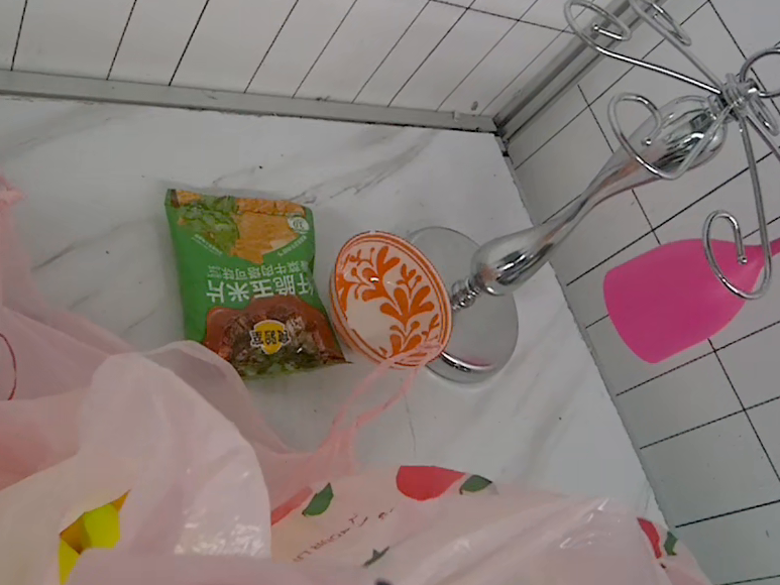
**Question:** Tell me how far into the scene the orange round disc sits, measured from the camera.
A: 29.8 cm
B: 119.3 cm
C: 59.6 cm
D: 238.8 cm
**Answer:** C: 59.6 cm

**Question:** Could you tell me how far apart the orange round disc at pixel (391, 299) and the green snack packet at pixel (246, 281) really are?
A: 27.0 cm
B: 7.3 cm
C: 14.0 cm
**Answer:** C: 14.0 cm

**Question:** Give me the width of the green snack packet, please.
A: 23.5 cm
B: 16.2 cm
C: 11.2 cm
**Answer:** C: 11.2 cm

